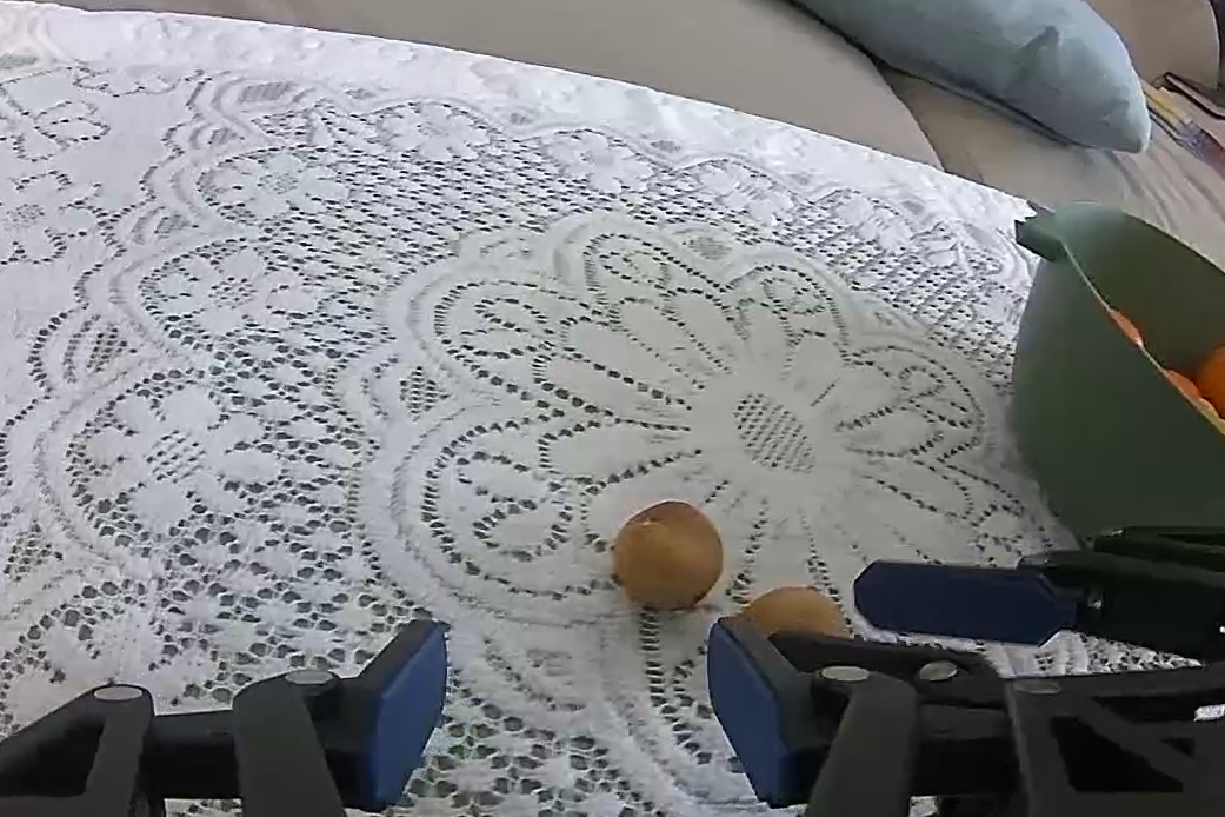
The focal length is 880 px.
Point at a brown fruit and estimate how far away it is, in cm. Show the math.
Pixel: (666, 555)
Edges: (613, 555), (723, 555)
Size in pixels = 723 − 613 = 110 px
Actual size ≈ 2.7 cm
Distance from the camera = focal length × actual size / size in pixels = 880 × 2.7 / 110 = 21.6 cm
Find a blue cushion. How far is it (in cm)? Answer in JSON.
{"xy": [934, 1], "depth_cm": 64.9}
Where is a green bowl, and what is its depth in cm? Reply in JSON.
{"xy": [1117, 447], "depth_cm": 24.4}
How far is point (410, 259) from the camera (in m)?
0.30
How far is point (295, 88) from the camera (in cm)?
37.3
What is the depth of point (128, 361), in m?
0.23
